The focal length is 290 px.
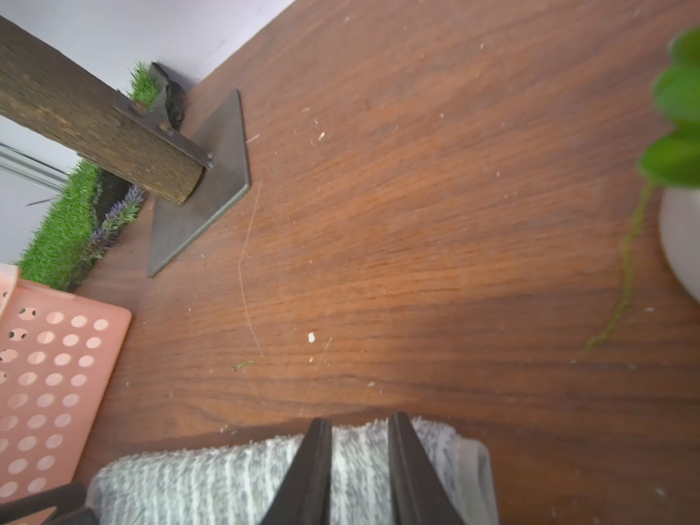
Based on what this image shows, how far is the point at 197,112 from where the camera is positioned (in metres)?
0.368

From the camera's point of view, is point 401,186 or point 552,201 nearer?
point 552,201

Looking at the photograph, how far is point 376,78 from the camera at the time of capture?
0.198 meters

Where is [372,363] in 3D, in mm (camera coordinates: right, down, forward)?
(11, 44, 138)

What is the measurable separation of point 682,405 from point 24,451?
0.388 meters

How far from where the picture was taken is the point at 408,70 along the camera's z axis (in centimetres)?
18.5

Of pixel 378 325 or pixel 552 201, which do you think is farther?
pixel 378 325

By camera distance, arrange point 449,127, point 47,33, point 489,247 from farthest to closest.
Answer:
point 47,33 > point 449,127 > point 489,247

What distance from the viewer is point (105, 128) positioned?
0.227m

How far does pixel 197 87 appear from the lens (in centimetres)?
39.6

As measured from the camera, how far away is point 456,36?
0.563 ft

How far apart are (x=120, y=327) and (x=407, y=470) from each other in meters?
0.312

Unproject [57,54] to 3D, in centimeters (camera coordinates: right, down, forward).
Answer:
(-21.2, -14.0, 21.1)

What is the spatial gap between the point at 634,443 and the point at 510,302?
1.95 inches

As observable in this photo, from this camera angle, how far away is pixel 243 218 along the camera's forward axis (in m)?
0.235

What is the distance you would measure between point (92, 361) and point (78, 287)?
0.222 metres

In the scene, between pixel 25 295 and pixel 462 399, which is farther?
pixel 25 295

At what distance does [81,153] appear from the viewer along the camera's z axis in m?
0.236

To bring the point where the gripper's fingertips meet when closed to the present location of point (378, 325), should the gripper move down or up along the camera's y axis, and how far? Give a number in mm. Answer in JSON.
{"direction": "up", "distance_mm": 23}

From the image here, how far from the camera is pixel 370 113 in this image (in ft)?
0.628

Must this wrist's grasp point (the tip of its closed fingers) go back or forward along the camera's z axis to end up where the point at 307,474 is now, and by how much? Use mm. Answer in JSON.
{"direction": "back", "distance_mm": 26}

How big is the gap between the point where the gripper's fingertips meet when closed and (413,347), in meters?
0.048

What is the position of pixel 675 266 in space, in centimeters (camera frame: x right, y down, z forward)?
(9.9, 0.1, 9.0)

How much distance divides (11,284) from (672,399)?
0.379 meters

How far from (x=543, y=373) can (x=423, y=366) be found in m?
0.043

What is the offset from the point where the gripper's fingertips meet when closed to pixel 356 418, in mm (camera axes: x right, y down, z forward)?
(4, 15, 39)

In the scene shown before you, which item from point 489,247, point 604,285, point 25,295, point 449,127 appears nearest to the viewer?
point 604,285
